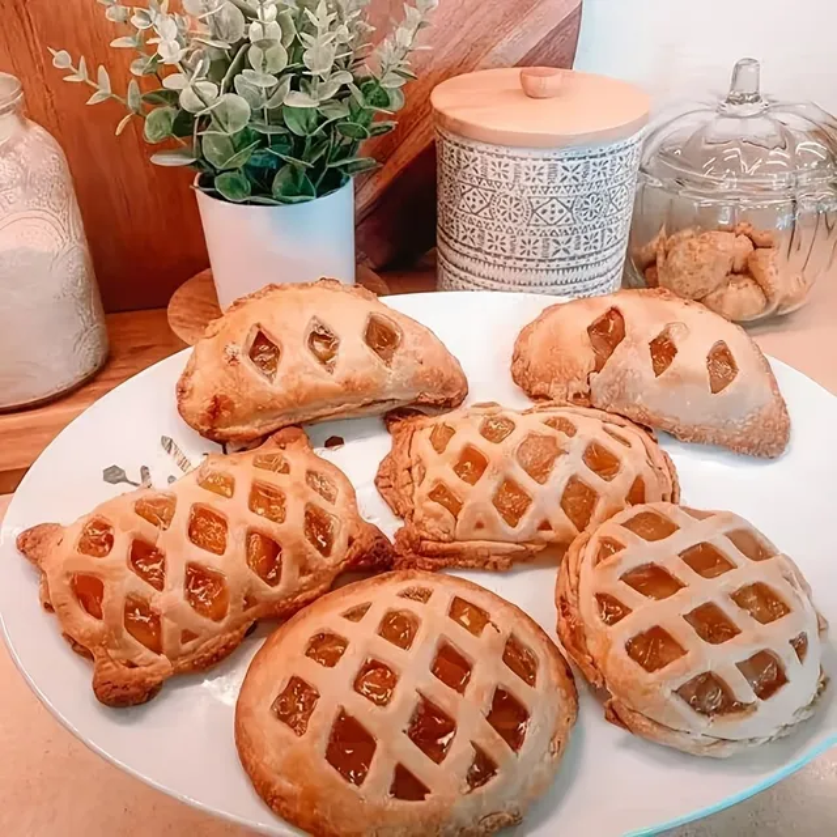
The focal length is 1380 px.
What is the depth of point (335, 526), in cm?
60.6
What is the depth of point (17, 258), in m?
0.711
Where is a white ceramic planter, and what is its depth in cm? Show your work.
Location: (279, 242)
Opposite edges: (208, 250), (353, 233)
Span in the image = √((353 − 208)² + (250 − 233)²) = 146 px
Real span ≈ 7.7 cm
Depth = focal length × real span / span in the image = 1380 × 7.7 / 146 = 72.8 cm
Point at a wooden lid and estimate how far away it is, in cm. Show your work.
Location: (540, 106)
Opposite edges: (430, 101), (648, 111)
Span in the image = √((648 − 430)² + (111 − 101)²) = 218 px
Real span ≈ 11.5 cm
Depth = focal length × real span / span in the image = 1380 × 11.5 / 218 = 72.8 cm
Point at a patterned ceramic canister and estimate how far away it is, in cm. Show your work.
Location: (536, 181)
Opposite edges: (518, 288), (552, 68)
Span in the image = √((552 − 518)² + (288 − 68)²) = 223 px
Real span ≈ 12.0 cm
Depth = focal length × real span / span in the image = 1380 × 12.0 / 223 = 74.3 cm
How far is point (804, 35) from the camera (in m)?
0.898
